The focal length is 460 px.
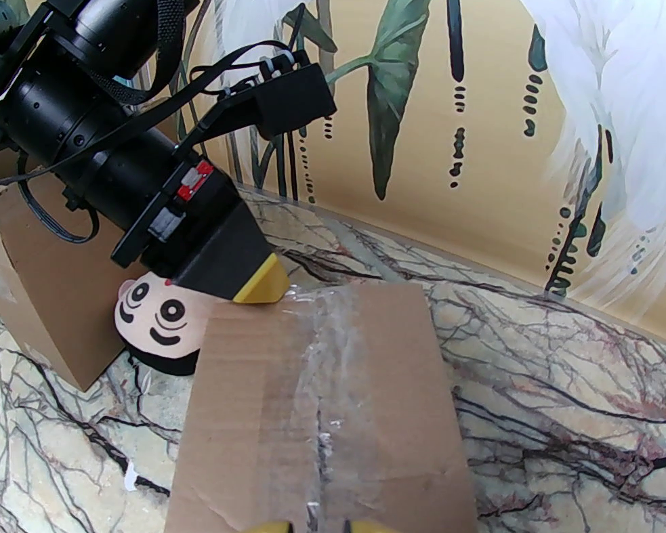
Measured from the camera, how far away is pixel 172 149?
0.226 m

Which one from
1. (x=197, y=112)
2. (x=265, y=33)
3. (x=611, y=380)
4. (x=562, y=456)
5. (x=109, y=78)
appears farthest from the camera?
(x=197, y=112)

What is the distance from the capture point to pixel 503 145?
0.489m

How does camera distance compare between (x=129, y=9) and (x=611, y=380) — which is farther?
(x=611, y=380)

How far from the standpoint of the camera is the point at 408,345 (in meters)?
0.248

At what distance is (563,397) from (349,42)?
0.483 metres

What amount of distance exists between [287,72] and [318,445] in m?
0.199

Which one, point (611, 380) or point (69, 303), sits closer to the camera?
point (69, 303)

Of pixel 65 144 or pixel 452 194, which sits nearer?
pixel 65 144

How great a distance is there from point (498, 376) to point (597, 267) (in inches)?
8.00

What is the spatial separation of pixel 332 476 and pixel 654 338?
500mm

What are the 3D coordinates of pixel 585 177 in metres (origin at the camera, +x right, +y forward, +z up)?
(0.285, 0.446, 0.101)

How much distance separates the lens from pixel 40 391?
0.403 metres

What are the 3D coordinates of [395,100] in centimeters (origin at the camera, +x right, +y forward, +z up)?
(7.8, 53.9, 20.7)

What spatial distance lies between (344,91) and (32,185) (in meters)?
0.409

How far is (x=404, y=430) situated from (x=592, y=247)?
40.6 centimetres

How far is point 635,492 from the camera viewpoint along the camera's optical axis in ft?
0.991

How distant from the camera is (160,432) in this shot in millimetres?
379

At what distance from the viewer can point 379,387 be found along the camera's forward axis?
8.90 inches

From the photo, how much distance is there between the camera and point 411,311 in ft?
0.882

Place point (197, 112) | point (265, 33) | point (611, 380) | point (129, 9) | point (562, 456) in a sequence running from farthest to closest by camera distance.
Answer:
point (197, 112) → point (265, 33) → point (611, 380) → point (562, 456) → point (129, 9)

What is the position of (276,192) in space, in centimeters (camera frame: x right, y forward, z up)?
(-9.4, 74.6, 12.2)

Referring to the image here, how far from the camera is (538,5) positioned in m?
0.373
